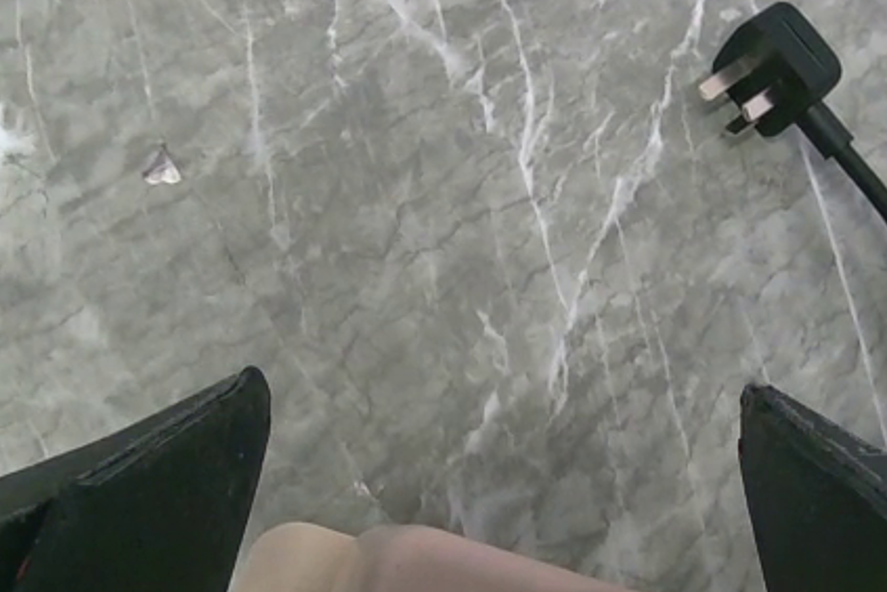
Need depth of the metal prong at pixel (739,70) from the camera.
1) 9.8 cm
2) 16.3 cm
3) 27.2 cm
4) 5.9 cm
Answer: 3) 27.2 cm
Camera view: the metal prong at pixel (739,70) left or right of the gripper?
1) right
2) left
Answer: 1) right
